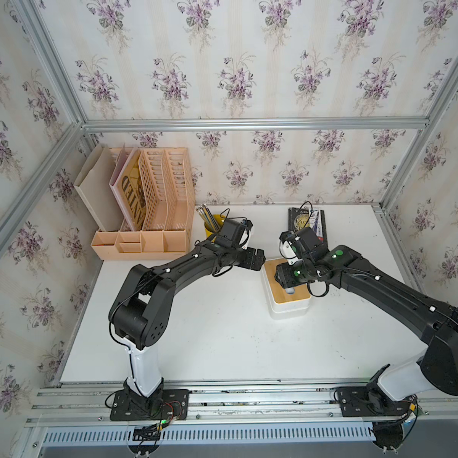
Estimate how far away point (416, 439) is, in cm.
68.6
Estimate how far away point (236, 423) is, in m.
0.726
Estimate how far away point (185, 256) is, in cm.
62.2
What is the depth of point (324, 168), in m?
1.146
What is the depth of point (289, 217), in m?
1.166
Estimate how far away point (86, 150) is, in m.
1.000
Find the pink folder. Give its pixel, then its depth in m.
(125, 155), 1.037 m
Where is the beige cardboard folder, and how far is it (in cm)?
(93, 178), 88.8 cm
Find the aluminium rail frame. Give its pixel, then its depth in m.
(453, 419), 0.763 m
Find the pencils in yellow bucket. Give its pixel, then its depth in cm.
(207, 216), 98.8 cm
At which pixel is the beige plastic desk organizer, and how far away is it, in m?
(156, 185), 1.170 m
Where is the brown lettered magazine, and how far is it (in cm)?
(130, 181), 95.4 cm
